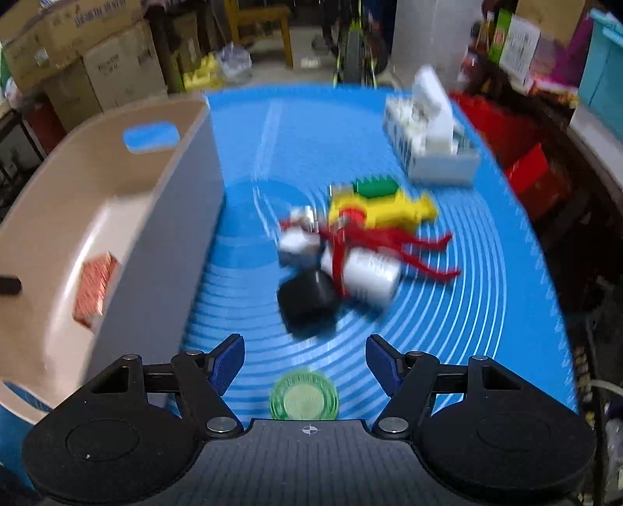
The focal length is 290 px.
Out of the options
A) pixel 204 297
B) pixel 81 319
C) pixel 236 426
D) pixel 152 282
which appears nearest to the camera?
pixel 236 426

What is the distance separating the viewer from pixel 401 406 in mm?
65

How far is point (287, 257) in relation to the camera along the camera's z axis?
10.32 inches

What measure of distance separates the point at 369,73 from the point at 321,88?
19.08 inches

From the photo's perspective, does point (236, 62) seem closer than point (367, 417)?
No

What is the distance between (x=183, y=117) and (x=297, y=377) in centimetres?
27.0

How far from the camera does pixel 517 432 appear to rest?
45mm

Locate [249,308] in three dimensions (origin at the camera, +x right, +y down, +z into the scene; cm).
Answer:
(-5.2, 3.0, 24.8)

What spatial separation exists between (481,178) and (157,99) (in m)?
1.20

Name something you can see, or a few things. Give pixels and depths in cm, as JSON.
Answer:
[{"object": "basket", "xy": [116, 187], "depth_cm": 31.4}, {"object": "black block", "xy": [307, 301], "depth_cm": 22.0}, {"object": "white cylinder", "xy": [370, 276], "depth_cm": 21.9}, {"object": "yellow-green toy", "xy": [382, 204], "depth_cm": 27.6}, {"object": "patterned box", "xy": [95, 286], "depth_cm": 19.6}, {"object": "green round lid", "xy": [305, 396], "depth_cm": 19.3}]

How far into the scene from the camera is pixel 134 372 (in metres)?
0.07

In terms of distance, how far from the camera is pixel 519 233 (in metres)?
0.29

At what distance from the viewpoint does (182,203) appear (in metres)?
0.20

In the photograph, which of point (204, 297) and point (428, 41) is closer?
point (204, 297)

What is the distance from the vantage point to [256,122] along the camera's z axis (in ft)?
1.32

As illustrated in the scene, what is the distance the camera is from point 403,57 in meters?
1.30

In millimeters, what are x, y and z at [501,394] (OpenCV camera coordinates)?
(51, 32, 60)

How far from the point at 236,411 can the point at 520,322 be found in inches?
10.76
